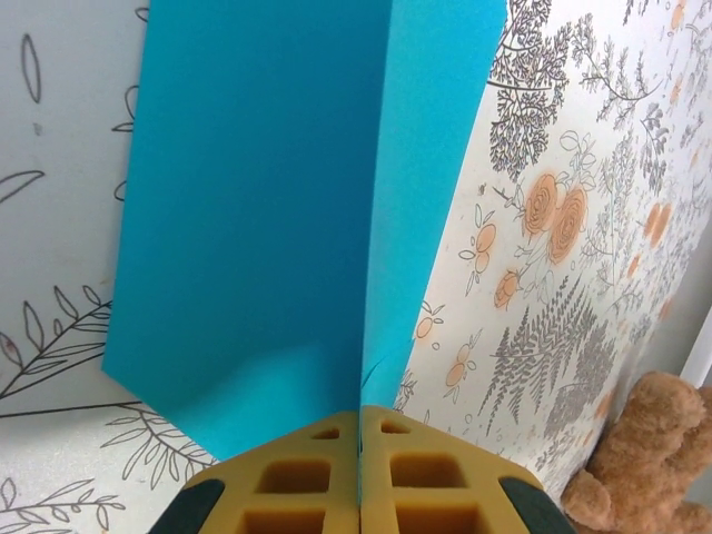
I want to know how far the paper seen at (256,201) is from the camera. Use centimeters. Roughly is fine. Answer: 9cm
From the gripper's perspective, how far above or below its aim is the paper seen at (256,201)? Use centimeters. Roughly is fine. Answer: 5cm up
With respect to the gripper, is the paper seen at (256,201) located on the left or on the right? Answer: left
